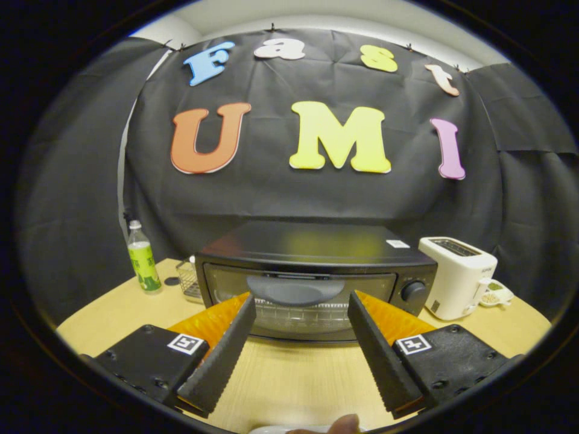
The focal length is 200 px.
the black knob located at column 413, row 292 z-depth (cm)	19.5
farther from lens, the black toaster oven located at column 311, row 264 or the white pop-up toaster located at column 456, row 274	white pop-up toaster
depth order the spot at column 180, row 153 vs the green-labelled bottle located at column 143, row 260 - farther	spot at column 180, row 153
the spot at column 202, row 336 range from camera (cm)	7.7
